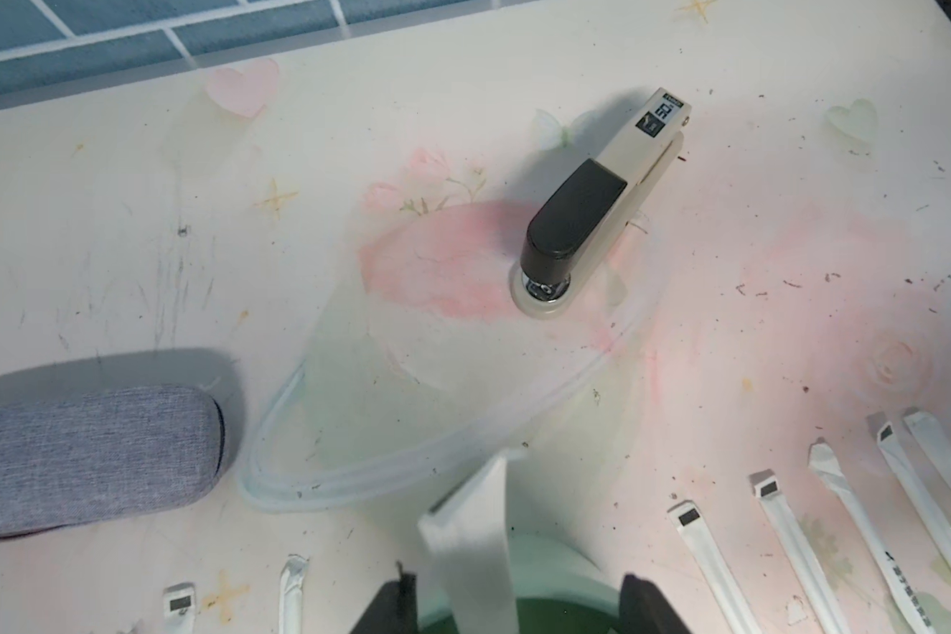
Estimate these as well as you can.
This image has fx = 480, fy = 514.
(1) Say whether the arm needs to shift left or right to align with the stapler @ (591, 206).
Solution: right
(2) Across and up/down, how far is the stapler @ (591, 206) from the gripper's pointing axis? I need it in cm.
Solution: right by 3.8 and up by 2.3
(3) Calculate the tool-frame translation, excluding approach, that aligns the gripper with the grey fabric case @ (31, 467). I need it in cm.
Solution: left by 22.6 and down by 7.3
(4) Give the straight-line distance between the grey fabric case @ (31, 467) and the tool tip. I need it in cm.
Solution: 26.1
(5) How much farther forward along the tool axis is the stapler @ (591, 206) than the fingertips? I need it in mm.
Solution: 176
